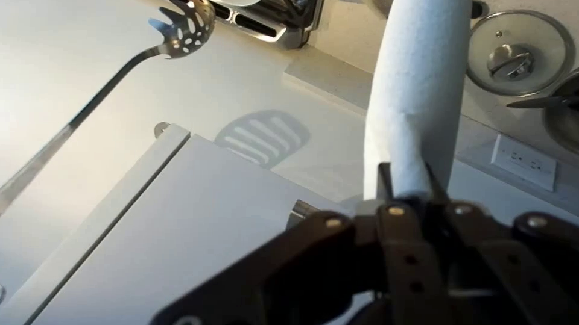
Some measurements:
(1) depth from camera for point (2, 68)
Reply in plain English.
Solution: I'd estimate 797 mm.
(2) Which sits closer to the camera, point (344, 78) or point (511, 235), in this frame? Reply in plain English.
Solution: It's point (511, 235).
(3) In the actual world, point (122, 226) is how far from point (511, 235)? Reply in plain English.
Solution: The distance is about 484 mm.
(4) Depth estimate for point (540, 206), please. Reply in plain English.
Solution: 790 mm, roughly.
